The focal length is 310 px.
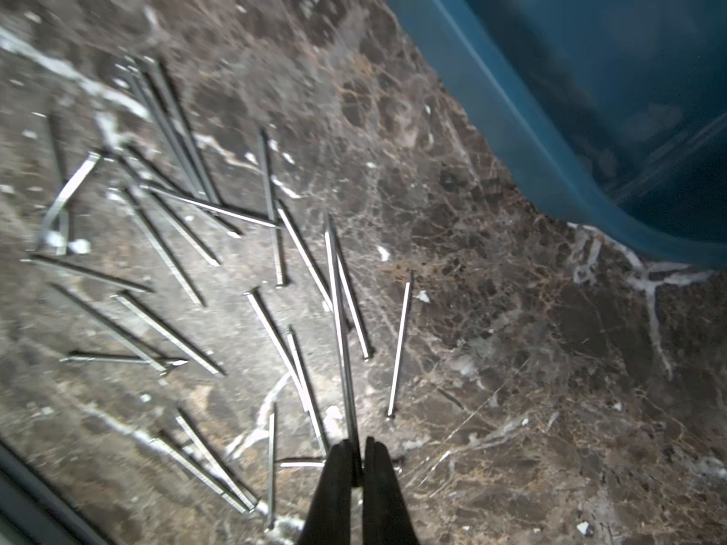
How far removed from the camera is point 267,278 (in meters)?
0.162

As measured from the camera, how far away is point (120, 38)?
15.0 centimetres

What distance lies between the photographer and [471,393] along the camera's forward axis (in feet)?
0.532

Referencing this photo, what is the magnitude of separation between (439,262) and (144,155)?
0.161m

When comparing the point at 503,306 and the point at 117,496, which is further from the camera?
the point at 117,496

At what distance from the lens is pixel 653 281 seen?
14.7 cm

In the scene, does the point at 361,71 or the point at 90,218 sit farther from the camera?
the point at 90,218

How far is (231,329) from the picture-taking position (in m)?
0.168

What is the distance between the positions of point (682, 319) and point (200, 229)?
0.794 ft

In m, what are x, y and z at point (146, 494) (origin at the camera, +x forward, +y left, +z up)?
(0.190, 0.140, -0.134)

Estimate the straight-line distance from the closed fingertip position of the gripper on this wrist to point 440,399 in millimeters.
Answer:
83

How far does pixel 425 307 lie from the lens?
0.158 meters

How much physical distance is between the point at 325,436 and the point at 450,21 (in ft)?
0.590

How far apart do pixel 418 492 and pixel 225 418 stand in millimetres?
119

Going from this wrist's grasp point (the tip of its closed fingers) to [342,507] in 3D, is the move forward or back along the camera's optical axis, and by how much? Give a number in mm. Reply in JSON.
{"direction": "back", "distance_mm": 27}

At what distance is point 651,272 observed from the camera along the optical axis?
147 mm

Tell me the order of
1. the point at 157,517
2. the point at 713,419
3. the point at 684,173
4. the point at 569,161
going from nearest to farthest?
1. the point at 569,161
2. the point at 684,173
3. the point at 713,419
4. the point at 157,517

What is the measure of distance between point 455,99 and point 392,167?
1.54 inches

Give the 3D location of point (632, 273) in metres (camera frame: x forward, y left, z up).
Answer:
(0.147, -0.126, 0.000)

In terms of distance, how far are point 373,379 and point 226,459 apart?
10.4 centimetres

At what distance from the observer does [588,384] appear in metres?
0.157

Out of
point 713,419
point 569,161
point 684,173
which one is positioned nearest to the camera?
point 569,161

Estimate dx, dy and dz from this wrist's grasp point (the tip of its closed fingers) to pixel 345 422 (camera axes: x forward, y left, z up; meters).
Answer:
(0.074, 0.008, -0.025)

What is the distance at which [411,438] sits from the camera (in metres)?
0.169

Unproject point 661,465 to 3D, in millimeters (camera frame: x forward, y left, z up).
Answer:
(159, -152, -92)

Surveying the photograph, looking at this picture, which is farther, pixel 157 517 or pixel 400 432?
pixel 157 517

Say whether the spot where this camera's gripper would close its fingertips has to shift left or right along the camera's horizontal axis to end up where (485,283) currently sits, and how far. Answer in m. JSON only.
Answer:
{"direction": "right", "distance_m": 0.063}
